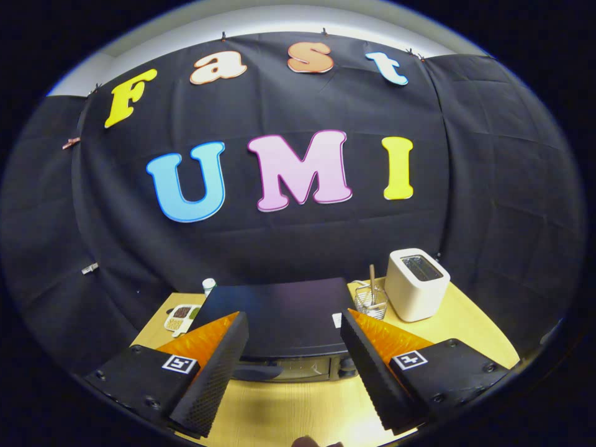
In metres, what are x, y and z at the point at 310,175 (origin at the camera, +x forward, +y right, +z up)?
(0.776, 0.047, 0.216)

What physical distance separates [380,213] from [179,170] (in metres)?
0.890

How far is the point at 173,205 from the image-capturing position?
0.745 metres

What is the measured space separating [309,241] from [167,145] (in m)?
0.786

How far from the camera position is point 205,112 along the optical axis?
66.0 cm

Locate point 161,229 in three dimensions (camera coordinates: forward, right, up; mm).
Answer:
(760, -609, -23)

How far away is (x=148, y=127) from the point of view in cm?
63.0

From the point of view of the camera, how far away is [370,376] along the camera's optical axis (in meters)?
0.069

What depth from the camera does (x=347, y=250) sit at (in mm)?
884

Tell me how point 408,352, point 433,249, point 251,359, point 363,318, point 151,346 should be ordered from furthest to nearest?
point 433,249
point 151,346
point 251,359
point 363,318
point 408,352

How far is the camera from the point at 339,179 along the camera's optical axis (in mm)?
792

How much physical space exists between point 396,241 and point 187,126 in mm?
1117

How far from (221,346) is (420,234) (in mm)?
1065

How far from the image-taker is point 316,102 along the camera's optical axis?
0.701 m

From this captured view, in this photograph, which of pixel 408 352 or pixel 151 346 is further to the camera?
pixel 151 346

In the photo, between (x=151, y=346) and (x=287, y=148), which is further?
(x=287, y=148)

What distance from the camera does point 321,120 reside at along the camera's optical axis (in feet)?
2.379
